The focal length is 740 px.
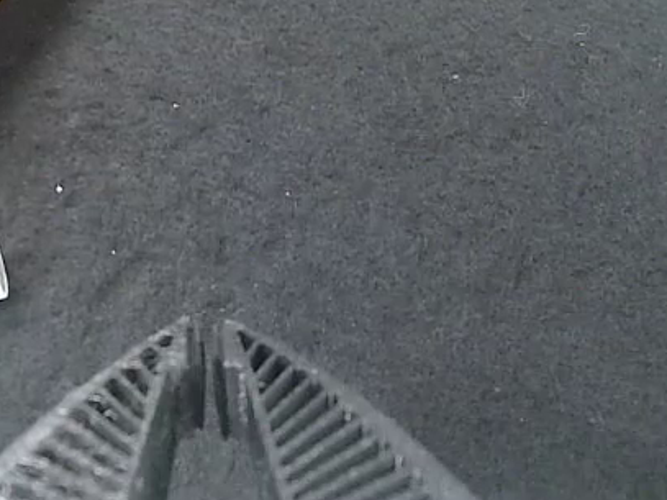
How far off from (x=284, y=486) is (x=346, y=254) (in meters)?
0.163

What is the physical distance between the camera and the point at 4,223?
9.80 inches

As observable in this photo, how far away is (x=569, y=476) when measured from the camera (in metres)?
0.229

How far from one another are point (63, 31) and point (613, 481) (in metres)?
0.253

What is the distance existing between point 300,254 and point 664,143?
145 mm

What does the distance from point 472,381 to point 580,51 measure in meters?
0.148

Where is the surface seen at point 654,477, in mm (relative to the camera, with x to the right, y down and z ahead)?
(96, 68, 234)

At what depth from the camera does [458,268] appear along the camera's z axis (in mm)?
258

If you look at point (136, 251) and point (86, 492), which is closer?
point (86, 492)

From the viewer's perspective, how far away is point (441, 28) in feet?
1.004

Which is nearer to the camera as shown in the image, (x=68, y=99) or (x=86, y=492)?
(x=86, y=492)

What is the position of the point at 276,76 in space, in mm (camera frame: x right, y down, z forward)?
(-22, -68, 287)

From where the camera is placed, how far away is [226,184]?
0.264m

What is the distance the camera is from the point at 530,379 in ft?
0.793

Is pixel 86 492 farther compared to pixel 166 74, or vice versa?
pixel 166 74

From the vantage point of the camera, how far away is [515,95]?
293 mm

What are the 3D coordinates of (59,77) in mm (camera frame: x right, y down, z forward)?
(-106, -67, 278)

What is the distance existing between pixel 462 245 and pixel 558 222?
0.117 ft

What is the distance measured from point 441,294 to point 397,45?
0.108m

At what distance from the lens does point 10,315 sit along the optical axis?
23.4 centimetres

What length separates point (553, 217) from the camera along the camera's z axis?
271 mm
